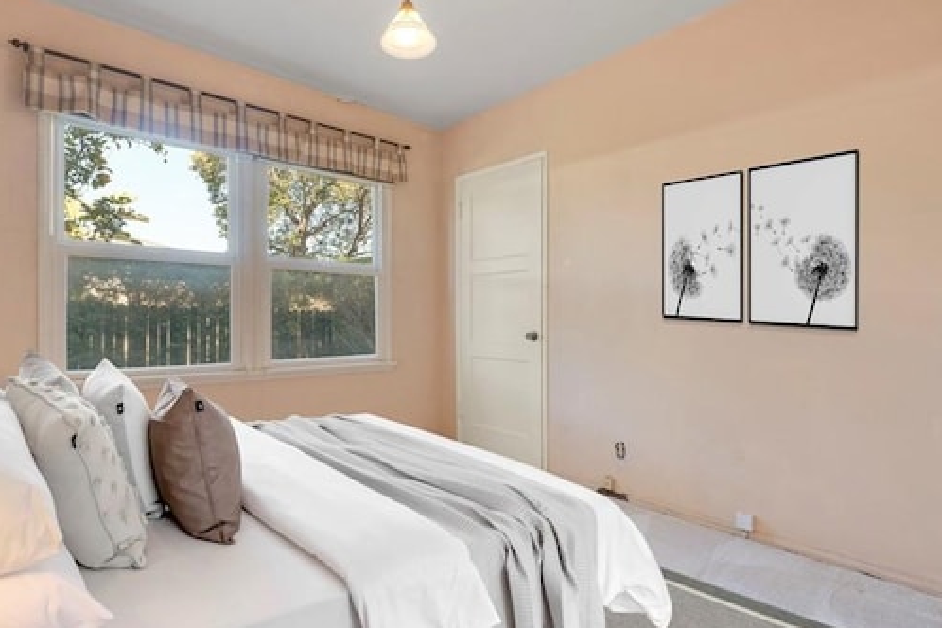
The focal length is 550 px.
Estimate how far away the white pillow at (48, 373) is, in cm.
163.3
